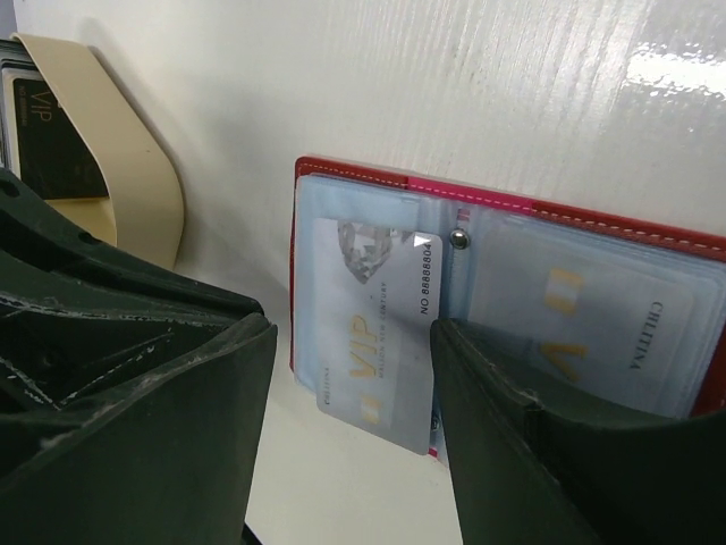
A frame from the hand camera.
### Please estimate how far the spot at (448,39) lies from the pale credit card @ (374,307).
0.090 meters

### Can you tell how far the pale credit card @ (374,307) is from the camera?
0.162 meters

### Check which of the spot at (448,39) and the spot at (145,316) is farther from the camera.
The spot at (145,316)

### For this image, determine the depth of the spot at (382,285).
0.158 meters

### In this picture, how far from the camera is the spot at (207,370)?
0.092 meters

### Estimate how far from the lens the spot at (589,358) is.
0.118 meters

